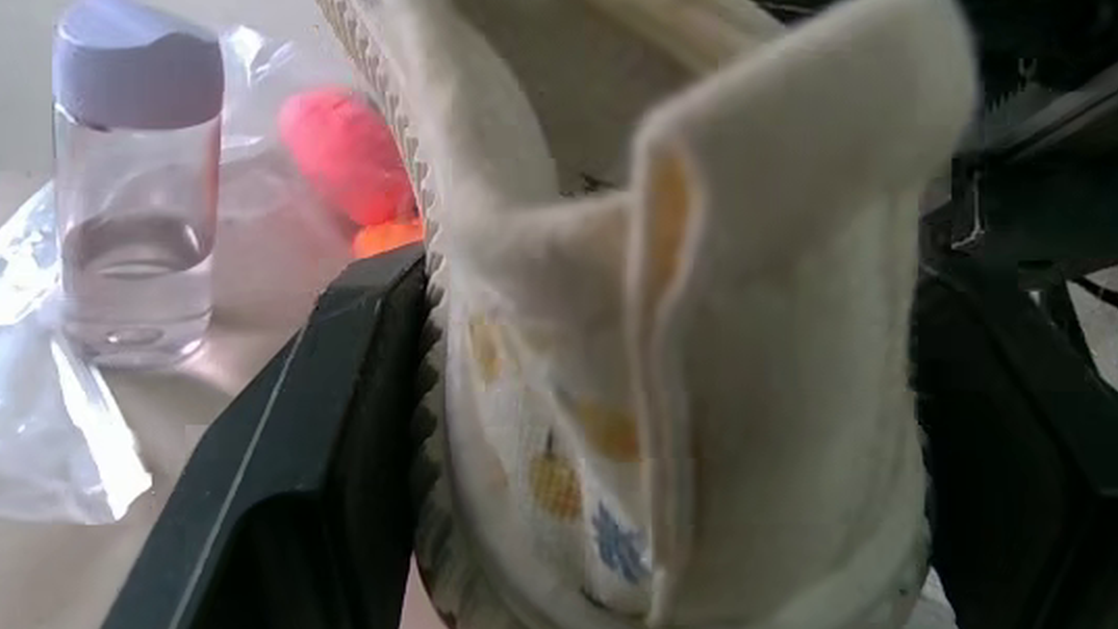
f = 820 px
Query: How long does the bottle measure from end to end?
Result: 130 millimetres
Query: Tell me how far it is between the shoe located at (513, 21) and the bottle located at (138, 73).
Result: 238 millimetres
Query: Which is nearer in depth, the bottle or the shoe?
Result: the shoe
